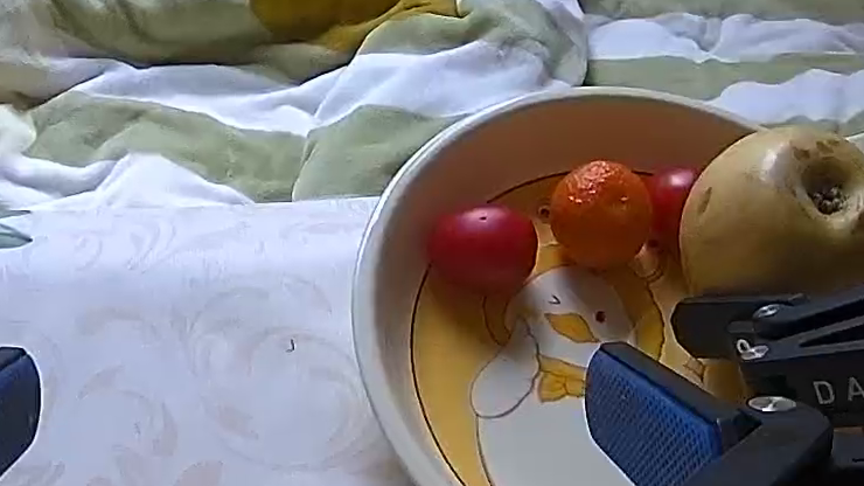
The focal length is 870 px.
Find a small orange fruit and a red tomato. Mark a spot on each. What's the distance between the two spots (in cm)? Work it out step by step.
Small orange fruit: at (599, 203), depth ≈ 27.1 cm
Red tomato: at (482, 250), depth ≈ 26.8 cm
Difference in the image plane ≈ 4.2 cm
Depth difference = 27.1 - 26.8 = 0.3 cm
Total distance = √(difference in the image plane² + depth difference²) = √(4.2² + 0.3²) = 4.2 cm
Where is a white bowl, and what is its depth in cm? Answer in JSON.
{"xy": [534, 139], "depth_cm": 30.6}
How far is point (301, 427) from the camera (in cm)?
25.2
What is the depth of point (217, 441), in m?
0.248
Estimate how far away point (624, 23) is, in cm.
71.3
